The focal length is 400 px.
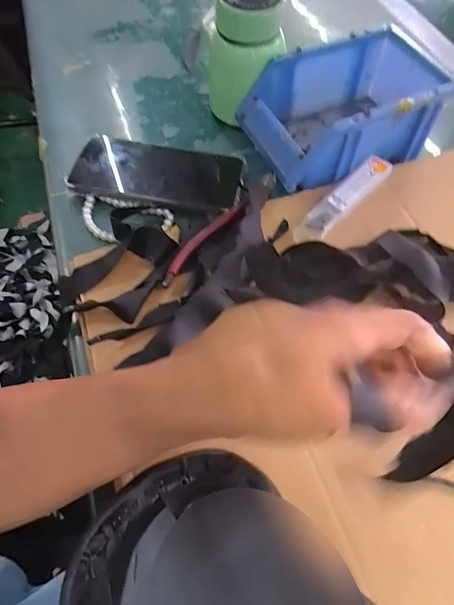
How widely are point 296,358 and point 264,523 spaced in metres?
0.089

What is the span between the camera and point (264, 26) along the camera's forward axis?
1.249 ft

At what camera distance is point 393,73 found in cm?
45.3

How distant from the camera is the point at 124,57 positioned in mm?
598

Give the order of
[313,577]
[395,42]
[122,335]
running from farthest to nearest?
[395,42]
[122,335]
[313,577]

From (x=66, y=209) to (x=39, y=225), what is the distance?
111.1 centimetres

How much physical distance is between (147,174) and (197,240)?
0.102 meters

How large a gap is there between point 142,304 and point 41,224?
4.083ft

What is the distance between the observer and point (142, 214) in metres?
0.379

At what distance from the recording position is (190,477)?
21.8 centimetres

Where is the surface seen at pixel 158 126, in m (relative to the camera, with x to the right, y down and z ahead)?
(-0.077, -0.198, 0.451)

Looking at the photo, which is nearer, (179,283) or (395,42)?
(179,283)

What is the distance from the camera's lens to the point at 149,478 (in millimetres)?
219

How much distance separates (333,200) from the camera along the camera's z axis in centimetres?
36.3

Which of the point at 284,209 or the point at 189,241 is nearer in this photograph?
the point at 189,241

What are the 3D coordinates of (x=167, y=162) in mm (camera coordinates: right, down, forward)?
(-59, -140, 401)

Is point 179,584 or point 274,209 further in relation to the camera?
point 274,209

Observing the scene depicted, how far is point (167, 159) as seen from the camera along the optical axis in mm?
405

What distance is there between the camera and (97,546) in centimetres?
19.6

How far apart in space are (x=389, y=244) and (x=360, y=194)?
0.065 metres

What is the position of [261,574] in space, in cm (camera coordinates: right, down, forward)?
(1.7, 13.2, 20.0)

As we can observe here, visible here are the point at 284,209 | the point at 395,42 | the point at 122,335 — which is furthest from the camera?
the point at 395,42

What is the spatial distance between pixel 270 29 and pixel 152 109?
0.163m
